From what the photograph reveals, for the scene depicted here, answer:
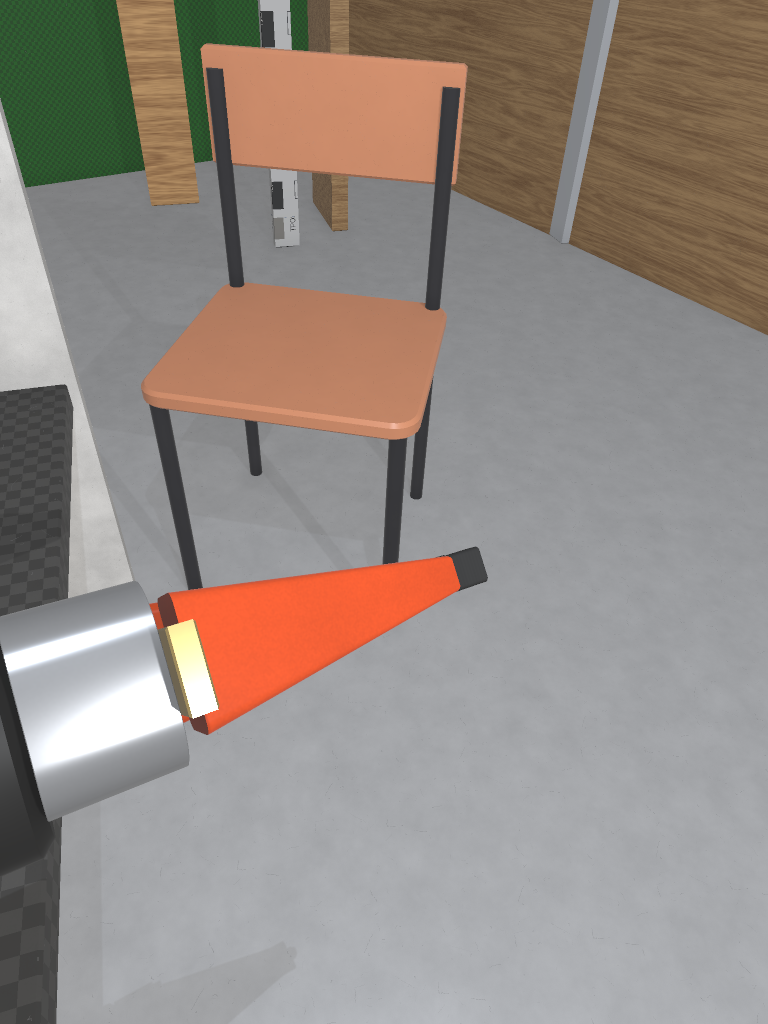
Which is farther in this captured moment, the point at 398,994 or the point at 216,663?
the point at 398,994

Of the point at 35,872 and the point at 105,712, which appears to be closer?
the point at 105,712

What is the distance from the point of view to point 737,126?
2159mm

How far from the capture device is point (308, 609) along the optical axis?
0.174m

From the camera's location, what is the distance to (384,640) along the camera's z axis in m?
1.324

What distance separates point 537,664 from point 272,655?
1.195m

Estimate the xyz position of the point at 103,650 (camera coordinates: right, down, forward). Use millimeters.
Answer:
(-55, 27, 139)

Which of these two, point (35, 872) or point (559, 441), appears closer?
point (35, 872)

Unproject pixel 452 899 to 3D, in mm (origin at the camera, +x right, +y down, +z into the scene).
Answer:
(95, 536, 991)

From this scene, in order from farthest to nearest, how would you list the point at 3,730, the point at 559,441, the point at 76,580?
the point at 559,441 > the point at 76,580 > the point at 3,730

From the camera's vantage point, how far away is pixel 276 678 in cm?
16.6

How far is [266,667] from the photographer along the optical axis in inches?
6.49

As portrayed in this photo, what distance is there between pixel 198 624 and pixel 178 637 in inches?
0.80

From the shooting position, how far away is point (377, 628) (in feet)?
0.604

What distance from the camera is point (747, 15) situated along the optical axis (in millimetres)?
2030

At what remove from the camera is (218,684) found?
0.158 m

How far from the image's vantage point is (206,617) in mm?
159

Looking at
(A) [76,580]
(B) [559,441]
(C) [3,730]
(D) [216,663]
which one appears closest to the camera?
(C) [3,730]

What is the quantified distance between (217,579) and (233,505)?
0.737ft

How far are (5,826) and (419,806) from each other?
1.037 meters

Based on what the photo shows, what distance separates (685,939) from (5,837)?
1.085 m

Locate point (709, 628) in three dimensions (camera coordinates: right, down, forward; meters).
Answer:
(0.625, 0.224, 1.375)

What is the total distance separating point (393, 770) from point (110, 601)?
1063mm
